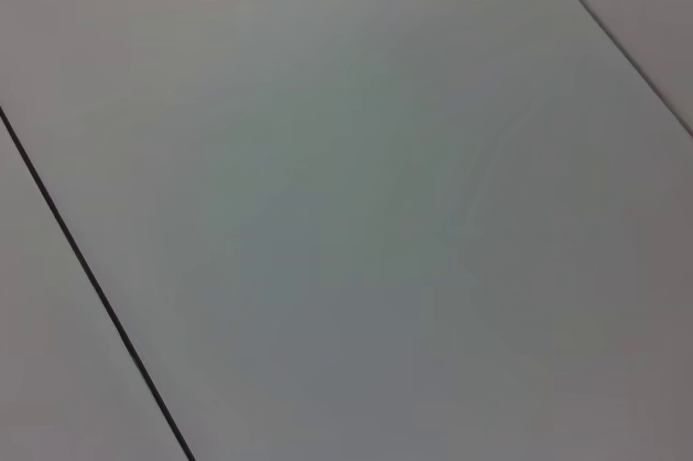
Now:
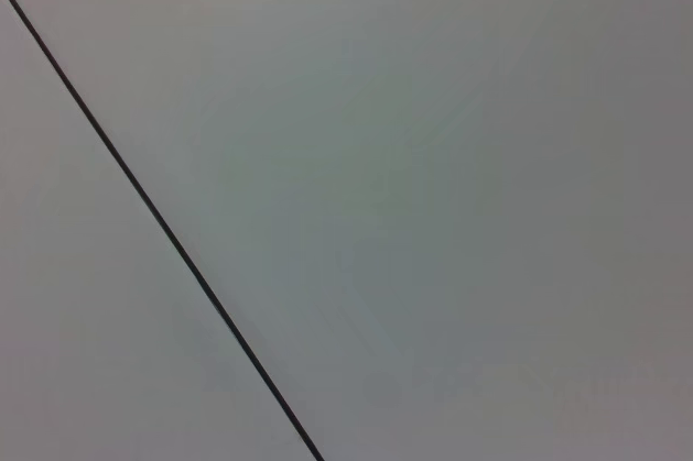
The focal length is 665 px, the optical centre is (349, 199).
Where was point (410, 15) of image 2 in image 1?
[340, 105]
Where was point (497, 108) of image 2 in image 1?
[410, 194]
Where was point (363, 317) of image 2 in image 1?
[272, 377]
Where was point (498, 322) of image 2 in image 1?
[395, 389]
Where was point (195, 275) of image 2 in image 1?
[117, 328]
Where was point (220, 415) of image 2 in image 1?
out of view
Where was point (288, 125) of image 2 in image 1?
[220, 194]
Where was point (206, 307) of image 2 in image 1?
[124, 359]
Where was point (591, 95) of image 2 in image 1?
[491, 189]
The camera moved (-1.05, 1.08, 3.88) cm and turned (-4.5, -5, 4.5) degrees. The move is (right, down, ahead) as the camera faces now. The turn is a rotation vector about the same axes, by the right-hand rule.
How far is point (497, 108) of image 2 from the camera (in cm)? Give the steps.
Same point in image 1: (410, 194)
Lens distortion: small
Without the rotation = (410, 194) rotated by (4.5, 5, -4.5) degrees = (467, 134)
Disparity in x = 467 − 497 = -30 px
Pixels from centre = 467 − 349 = 118 px
Depth = (focal length × move right − pixels from centre × move ahead) / disparity = (665 × (-1.05) − 118 × 3.88) / (-30) = (-698.25 − 457.84) / (-30) = -1156.09 / (-30) = 38.5 cm
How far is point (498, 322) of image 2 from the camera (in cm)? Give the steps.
Same point in image 1: (395, 389)
Lens distortion: small
Without the rotation = (395, 389) rotated by (4.5, 5, -4.5) degrees = (465, 329)
Disparity in x = 465 − 498 = -33 px
Pixels from centre = 465 − 349 = 116 px
Depth = (focal length × move right − pixels from centre × move ahead) / disparity = (665 × (-1.05) − 116 × 3.88) / (-33) = (-698.25 − 450.08) / (-33) = -1148.33 / (-33) = 34.8 cm
